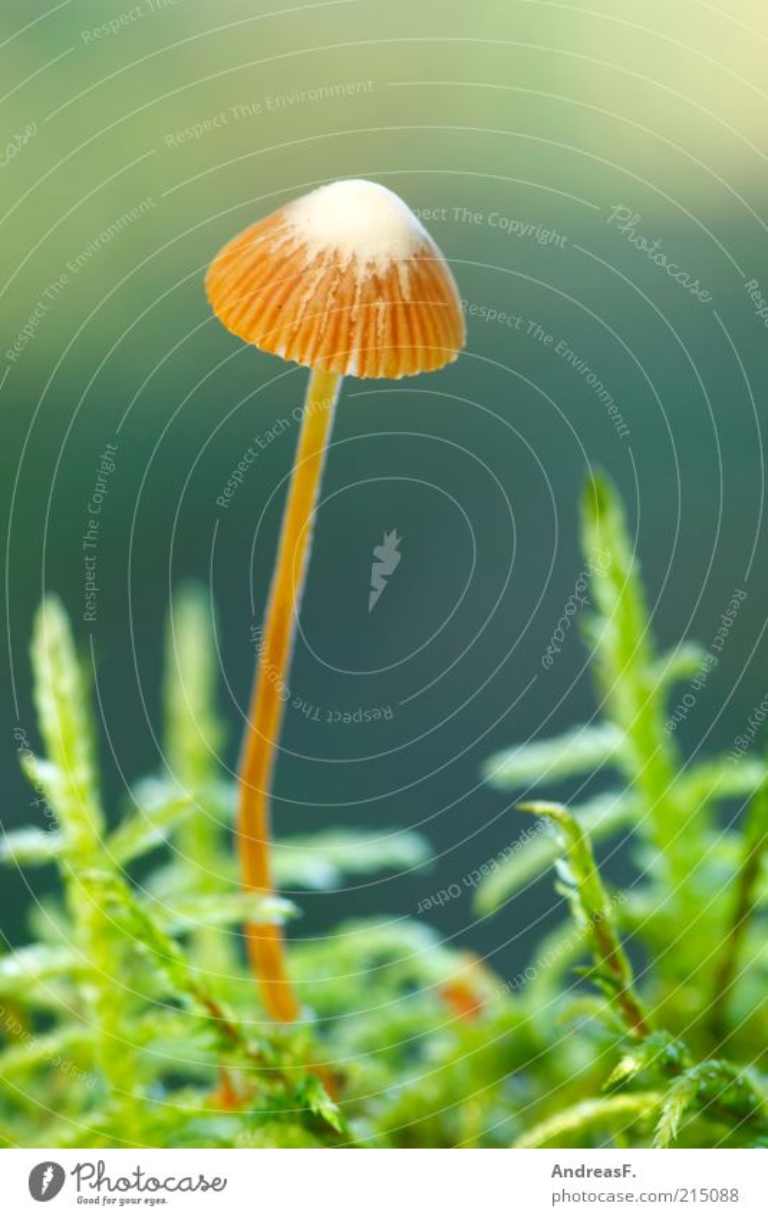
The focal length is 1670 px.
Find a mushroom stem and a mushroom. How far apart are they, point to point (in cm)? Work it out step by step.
Mushroom stem: pixel (277, 685), depth ≈ 10.3 cm
Mushroom: pixel (332, 329), depth ≈ 9.5 cm
Offset in the image plane ≈ 2.1 cm
Depth offset = 10.3 - 9.5 = 0.8 cm
Distance = sqrt(offset in the image plane^2 + depth offset^2) = sqrt(2.1^2 + 0.8^2) = 2.2 cm
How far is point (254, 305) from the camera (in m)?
0.10
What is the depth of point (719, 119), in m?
0.13
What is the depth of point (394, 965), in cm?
13.2
